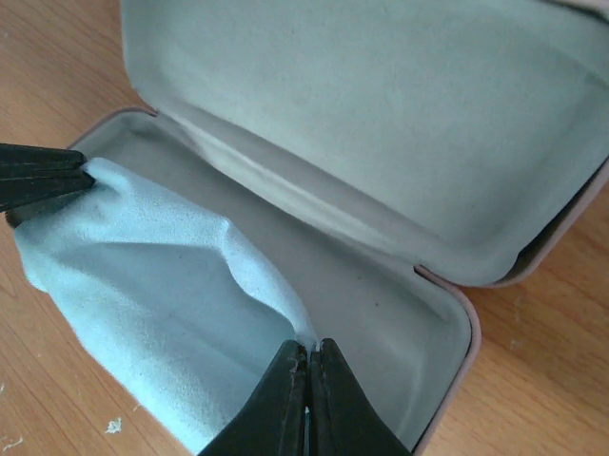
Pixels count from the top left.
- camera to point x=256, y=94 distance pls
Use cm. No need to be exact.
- 13 centimeters
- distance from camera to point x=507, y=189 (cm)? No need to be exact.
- 9 centimeters
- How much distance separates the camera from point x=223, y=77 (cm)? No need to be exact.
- 14 centimeters
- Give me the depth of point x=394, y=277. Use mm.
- 113 millimeters
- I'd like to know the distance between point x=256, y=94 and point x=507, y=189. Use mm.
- 86 millimeters
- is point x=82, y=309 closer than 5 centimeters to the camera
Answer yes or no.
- no
